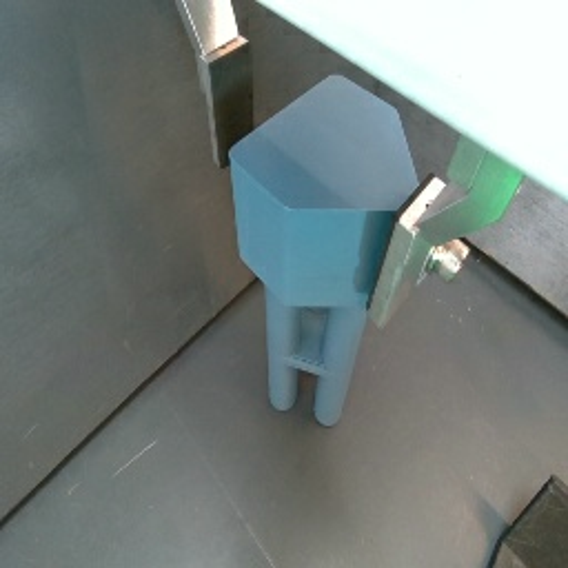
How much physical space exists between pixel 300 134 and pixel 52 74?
0.154 meters

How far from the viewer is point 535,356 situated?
0.263m

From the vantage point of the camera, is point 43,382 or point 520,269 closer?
point 43,382

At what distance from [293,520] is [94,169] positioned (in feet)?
0.661

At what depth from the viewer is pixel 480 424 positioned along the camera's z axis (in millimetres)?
238

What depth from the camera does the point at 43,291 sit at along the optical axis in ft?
0.659

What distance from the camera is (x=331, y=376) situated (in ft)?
0.637

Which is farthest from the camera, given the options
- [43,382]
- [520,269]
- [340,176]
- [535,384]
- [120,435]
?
[520,269]

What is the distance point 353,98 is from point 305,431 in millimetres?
158

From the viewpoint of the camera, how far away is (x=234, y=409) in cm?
23.7

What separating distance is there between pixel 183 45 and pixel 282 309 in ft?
0.536

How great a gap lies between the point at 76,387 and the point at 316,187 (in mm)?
178

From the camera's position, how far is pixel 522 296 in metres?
0.288

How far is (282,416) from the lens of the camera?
23.6 centimetres

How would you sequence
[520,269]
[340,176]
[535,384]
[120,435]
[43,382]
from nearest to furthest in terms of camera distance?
[340,176] → [43,382] → [120,435] → [535,384] → [520,269]

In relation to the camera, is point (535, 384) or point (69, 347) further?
point (535, 384)

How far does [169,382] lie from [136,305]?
47 millimetres

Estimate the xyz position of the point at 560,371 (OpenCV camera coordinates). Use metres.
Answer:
(0.212, 0.048, 0.258)

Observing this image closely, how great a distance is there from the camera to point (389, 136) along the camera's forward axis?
0.443 feet

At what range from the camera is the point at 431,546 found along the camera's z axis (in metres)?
0.203

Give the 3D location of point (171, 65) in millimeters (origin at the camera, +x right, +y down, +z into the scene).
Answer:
(-72, -113, 235)

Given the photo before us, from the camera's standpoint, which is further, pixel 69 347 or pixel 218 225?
pixel 218 225

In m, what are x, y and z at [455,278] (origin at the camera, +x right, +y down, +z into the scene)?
(0.152, -0.005, 0.295)
